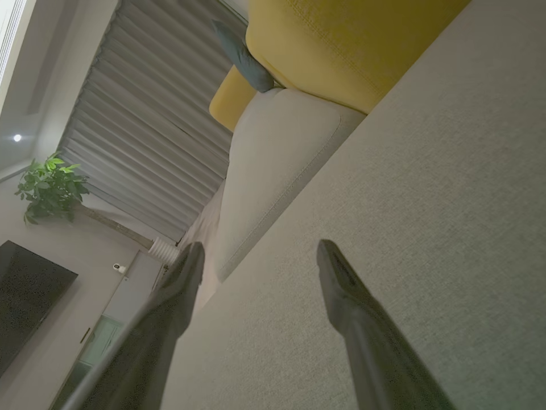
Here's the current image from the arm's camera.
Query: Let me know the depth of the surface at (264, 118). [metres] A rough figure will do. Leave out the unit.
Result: 1.38
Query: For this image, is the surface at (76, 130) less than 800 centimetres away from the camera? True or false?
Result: True
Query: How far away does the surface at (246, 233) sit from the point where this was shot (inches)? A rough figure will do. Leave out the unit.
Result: 28
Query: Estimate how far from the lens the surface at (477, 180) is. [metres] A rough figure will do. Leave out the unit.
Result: 0.21
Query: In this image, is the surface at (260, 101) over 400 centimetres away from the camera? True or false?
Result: False
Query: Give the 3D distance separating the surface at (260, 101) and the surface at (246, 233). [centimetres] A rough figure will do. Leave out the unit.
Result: 149
